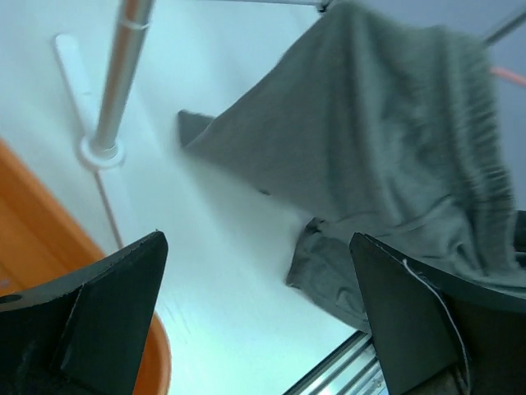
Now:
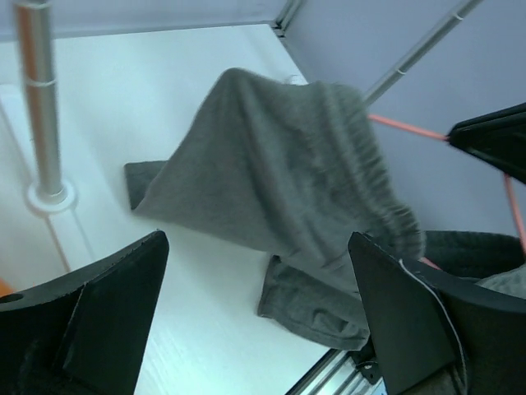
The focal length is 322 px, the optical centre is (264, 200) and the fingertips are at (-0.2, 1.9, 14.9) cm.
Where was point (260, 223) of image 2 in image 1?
[318, 182]
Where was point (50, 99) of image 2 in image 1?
[137, 44]
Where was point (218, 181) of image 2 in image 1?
[287, 129]
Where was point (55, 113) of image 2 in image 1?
[136, 61]
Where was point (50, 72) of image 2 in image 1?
[147, 15]
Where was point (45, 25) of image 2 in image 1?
out of view
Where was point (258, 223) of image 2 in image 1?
[315, 182]
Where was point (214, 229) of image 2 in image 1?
[265, 181]
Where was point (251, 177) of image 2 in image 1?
[327, 129]
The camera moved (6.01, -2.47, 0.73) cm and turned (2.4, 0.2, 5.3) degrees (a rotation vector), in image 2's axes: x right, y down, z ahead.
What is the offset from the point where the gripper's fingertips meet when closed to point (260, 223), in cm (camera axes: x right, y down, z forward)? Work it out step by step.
Match in image 1: (318, 182)
Lens distortion: small
With the camera's turn undone = (318, 182) rotated by (-2.4, -0.2, -5.3) degrees = (315, 191)
Shift in x = 315 - 260 = 55 px
Pixels from centre = 315 - 264 = 51 px
Depth = (focal length × move right - pixels from centre × move ahead) / shift = (322 × 6.01 - 51 × 0.73) / 55 = (1935.22 - 37.23) / 55 = 1897.99 / 55 = 34.5 cm
Right of the camera = (x - centre x) × depth / focal length = (260 - 264) × 34.5 / 322 = -0.4 cm
Down from the camera = (y - centre y) × depth / focal length = (223 - 200) × 34.5 / 322 = 2.5 cm
From the fingertips = (right, down, depth) - fingertips = (-0.4, 2.5, 34.5) - (-0.2, 1.9, 14.9) = (-0.2, 0.6, 19.6) cm
Between the fingers? no
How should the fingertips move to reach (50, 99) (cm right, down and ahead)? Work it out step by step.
Match in image 1: (137, 44)
Lens distortion: small
With the camera's turn undone = (137, 44) rotated by (-2.4, -0.2, -5.3) degrees = (125, 72)
Shift in x = 125 - 50 = 75 px
Pixels from centre = 125 - 264 = -139 px
Depth = (focal length × move right - pixels from centre × move ahead) / shift = (322 × 6.01 - (-139) × 0.73) / 75 = (1935.22 - (-101.47)) / 75 = 2036.69 / 75 = 27.2 cm
Right of the camera ≈ -18.3 cm
Down from the camera ≈ -8.7 cm
From the fingertips = (right, down, depth) - fingertips = (-18.3, -8.7, 27.2) - (-0.2, 1.9, 14.9) = (-18.1, -10.6, 12.3) cm
Between the fingers? no
